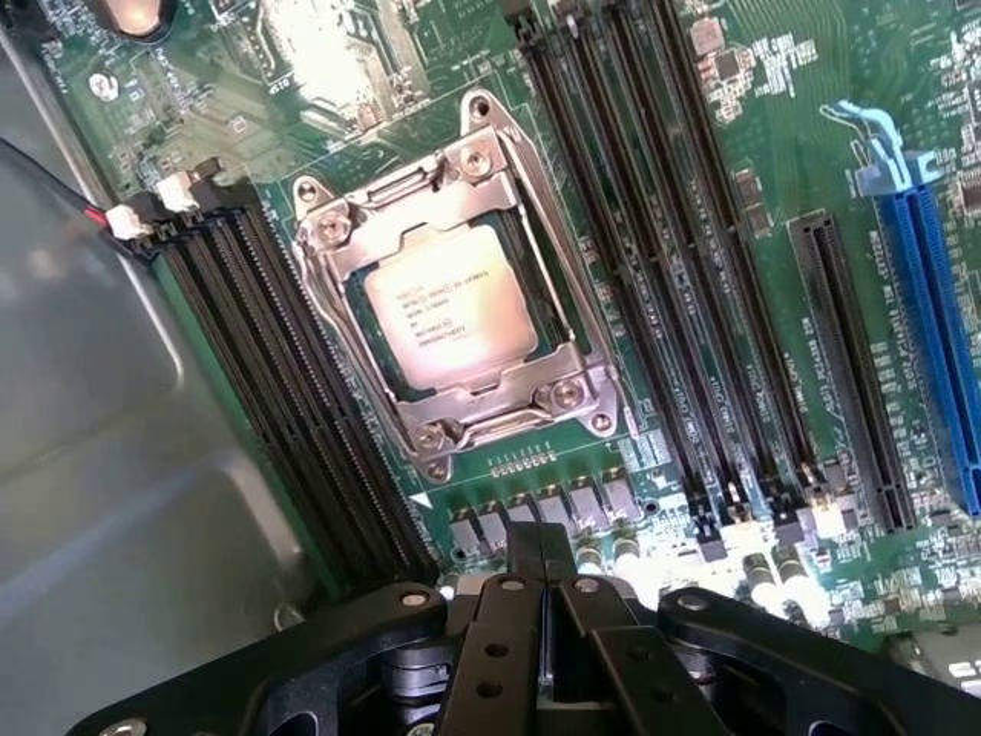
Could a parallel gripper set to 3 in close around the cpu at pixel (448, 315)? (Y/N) Y
